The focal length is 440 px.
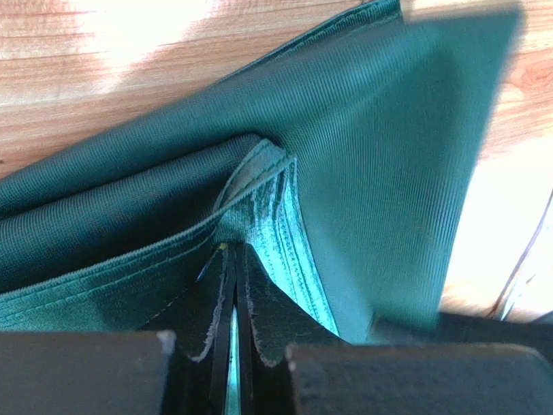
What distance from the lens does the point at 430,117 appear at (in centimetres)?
15.9

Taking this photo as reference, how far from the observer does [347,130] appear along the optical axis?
0.466 feet

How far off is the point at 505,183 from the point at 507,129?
0.134 feet

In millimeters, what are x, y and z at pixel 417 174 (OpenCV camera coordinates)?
(53, -13, 172)

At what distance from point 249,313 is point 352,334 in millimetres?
114

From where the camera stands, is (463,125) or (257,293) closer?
(257,293)

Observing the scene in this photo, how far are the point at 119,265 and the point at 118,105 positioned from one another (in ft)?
0.131

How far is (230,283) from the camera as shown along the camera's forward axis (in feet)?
0.353

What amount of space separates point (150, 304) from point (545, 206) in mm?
239

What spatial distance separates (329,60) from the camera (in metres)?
0.120

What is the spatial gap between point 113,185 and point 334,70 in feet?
0.217

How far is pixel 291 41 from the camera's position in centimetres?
11.6

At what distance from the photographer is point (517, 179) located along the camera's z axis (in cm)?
23.0

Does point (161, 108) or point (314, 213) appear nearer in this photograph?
point (161, 108)

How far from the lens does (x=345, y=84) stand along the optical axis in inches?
4.92

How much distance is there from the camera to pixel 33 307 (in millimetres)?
105

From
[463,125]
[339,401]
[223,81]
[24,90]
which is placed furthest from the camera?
[463,125]

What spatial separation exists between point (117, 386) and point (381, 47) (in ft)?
0.390

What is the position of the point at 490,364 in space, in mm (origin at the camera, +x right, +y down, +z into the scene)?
(15, 11, 33)

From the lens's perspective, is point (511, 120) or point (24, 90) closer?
point (24, 90)

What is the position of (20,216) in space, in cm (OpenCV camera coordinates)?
(-6.2, 0.2, 10.2)

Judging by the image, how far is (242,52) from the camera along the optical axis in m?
0.111

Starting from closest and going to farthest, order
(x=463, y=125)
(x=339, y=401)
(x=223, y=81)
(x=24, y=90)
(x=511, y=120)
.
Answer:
(x=339, y=401)
(x=24, y=90)
(x=223, y=81)
(x=463, y=125)
(x=511, y=120)
